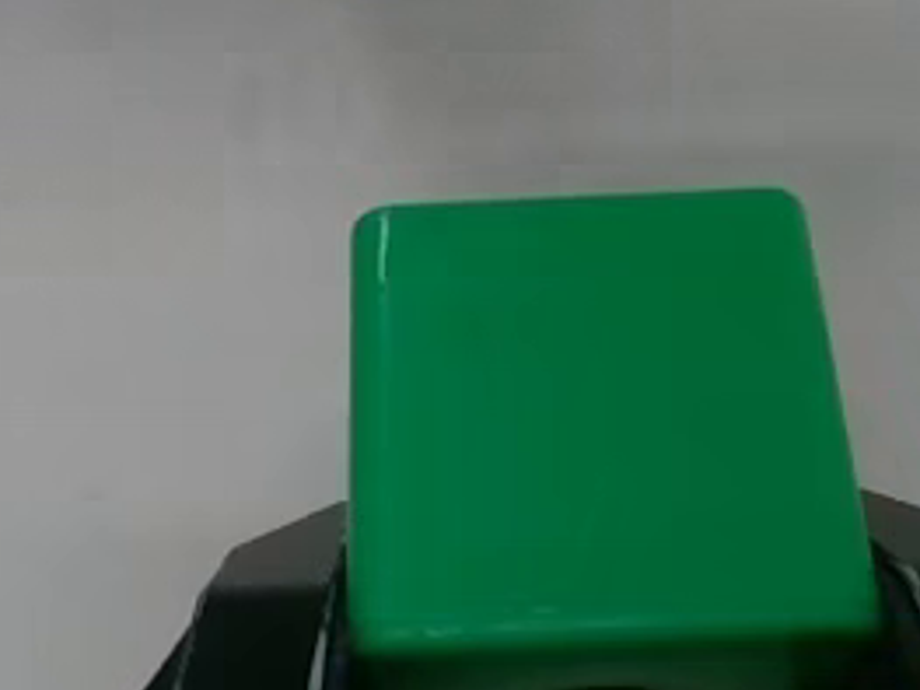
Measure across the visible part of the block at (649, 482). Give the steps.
Physical size ≈ 2.7 cm
Edge pixels: (352, 496), (852, 473)
Size in pixels = √((852 - 352)² + (496 - 473)²) = 501 px
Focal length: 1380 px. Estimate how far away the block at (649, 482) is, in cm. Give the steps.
Depth = focal length × physical size / size in pixels = 1380 × 2.7 / 501 = 7.4 cm
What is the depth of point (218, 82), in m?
0.122
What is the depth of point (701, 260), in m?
0.080
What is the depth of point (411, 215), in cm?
8.2
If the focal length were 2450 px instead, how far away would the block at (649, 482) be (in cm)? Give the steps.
Depth = focal length × physical size / size in pixels = 2450 × 2.7 / 501 = 13.2 cm
